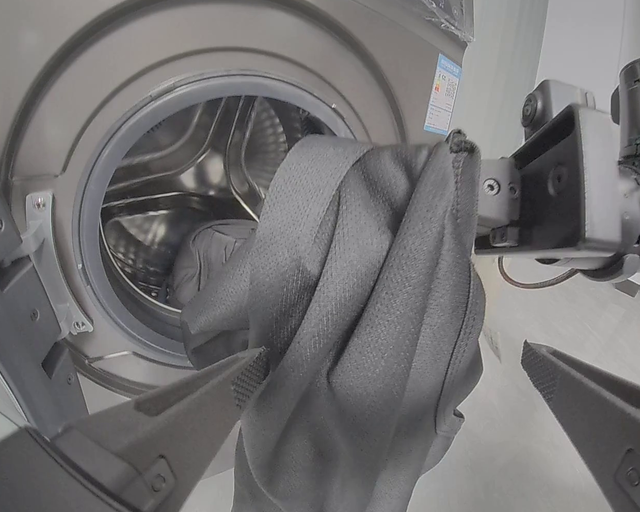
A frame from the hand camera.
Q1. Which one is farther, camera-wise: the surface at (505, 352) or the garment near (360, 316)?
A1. The surface at (505, 352), by depth.

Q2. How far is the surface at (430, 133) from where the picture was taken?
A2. I'd say 0.331 metres.

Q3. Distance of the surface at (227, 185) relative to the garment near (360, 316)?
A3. It comes to 0.486 metres.

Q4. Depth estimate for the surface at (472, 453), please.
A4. Somewhere near 0.463 metres.

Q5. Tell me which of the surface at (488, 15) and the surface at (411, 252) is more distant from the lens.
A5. The surface at (488, 15) lies farther out.

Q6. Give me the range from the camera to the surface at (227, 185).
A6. Maybe 0.513 metres.

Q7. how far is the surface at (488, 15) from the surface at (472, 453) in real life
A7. Estimated: 1.897 metres.

